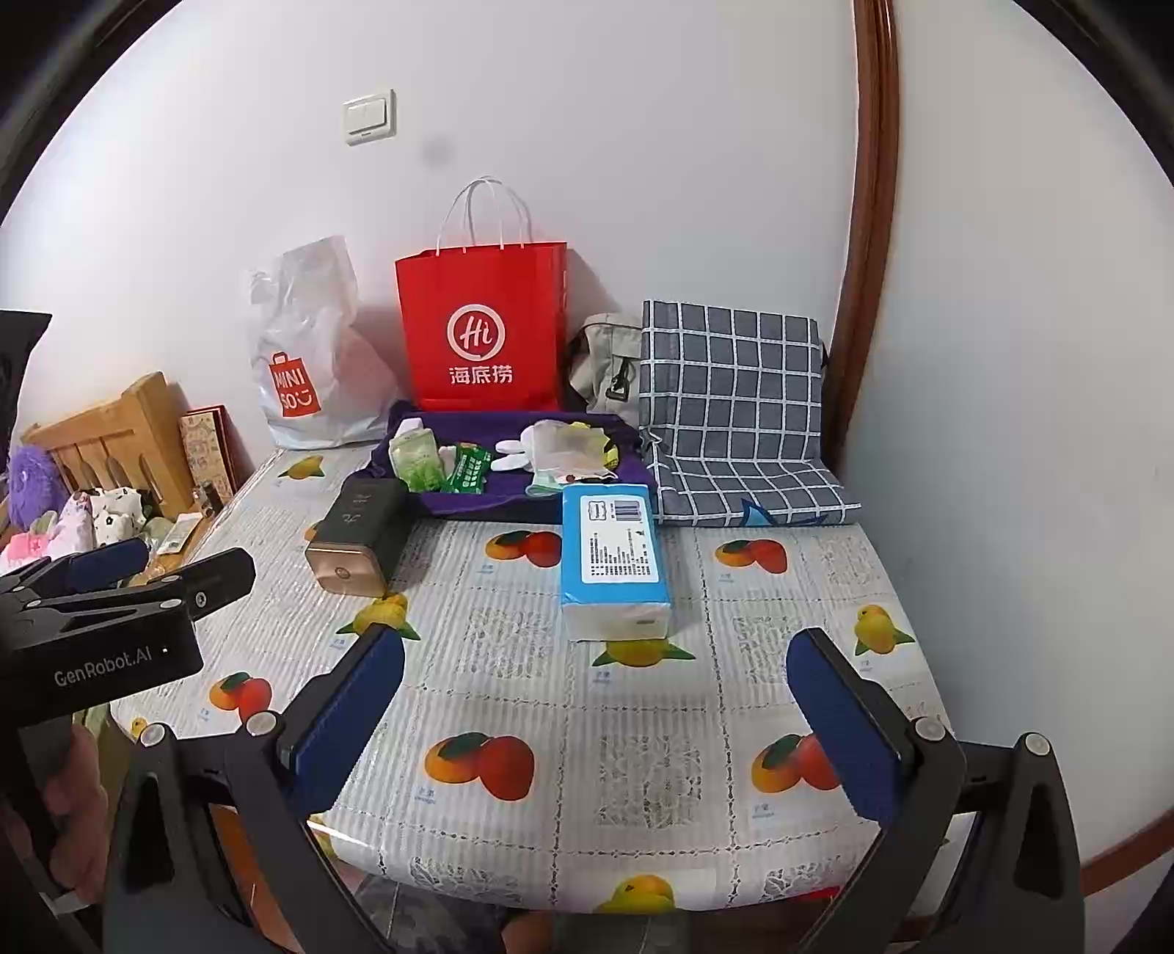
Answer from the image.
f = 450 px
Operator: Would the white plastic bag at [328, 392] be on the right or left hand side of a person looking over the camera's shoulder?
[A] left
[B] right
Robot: A
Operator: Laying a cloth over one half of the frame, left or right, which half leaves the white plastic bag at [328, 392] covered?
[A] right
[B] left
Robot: B
